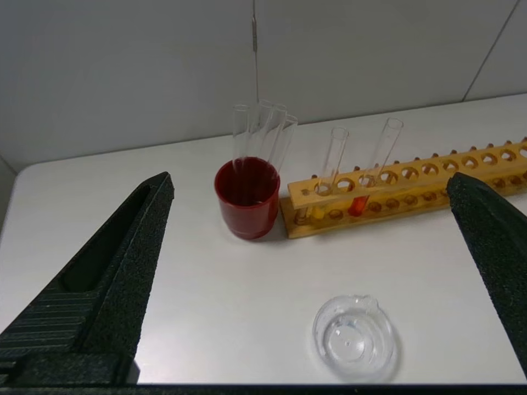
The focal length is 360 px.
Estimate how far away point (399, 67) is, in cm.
58.0
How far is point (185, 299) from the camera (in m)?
0.458
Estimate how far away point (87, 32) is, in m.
0.439
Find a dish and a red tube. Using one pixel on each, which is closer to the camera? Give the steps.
Dish: at (356, 343), depth ≈ 42.2 cm
Red tube: at (359, 204), depth ≈ 49.3 cm
Compare the depths: 42.2 < 49.3
Closer: dish
